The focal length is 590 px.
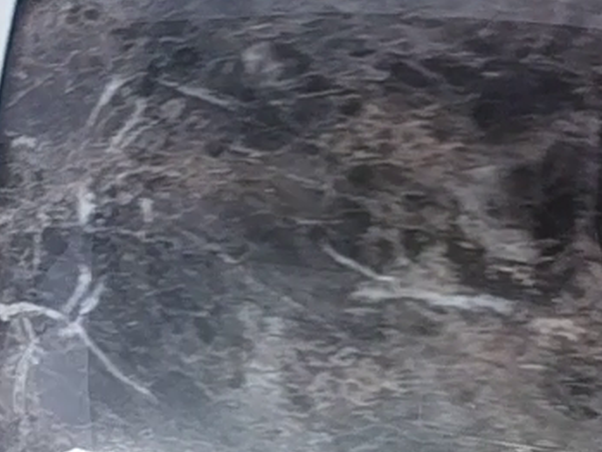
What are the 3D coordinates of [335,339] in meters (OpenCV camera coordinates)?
(0.010, 0.035, 0.182)

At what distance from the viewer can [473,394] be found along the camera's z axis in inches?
6.51

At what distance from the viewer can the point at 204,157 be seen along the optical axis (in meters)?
0.199

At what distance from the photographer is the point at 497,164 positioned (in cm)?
16.3

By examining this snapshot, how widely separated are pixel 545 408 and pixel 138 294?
0.144 m

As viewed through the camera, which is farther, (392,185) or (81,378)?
(81,378)

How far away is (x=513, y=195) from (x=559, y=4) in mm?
60

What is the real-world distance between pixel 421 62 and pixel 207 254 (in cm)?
9.4

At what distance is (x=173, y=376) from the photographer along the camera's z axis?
0.205 metres

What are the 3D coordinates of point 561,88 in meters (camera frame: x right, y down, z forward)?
(0.074, -0.040, 0.155)

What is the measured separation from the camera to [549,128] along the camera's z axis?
0.157 metres

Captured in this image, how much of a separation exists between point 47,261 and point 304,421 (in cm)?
12.3

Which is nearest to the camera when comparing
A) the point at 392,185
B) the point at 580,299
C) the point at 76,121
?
the point at 580,299

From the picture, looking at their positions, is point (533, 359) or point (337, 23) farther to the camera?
point (337, 23)

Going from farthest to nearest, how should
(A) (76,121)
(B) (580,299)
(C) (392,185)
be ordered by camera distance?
(A) (76,121)
(C) (392,185)
(B) (580,299)

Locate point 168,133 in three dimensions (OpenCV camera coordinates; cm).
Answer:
(-4.7, -3.2, 20.5)

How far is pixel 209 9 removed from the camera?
200 mm

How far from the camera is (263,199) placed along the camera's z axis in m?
0.191

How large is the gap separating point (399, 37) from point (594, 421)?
131 mm

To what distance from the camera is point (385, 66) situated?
0.575 feet

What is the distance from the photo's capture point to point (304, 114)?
185 mm

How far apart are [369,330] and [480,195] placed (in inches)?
2.07

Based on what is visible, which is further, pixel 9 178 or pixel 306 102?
pixel 9 178
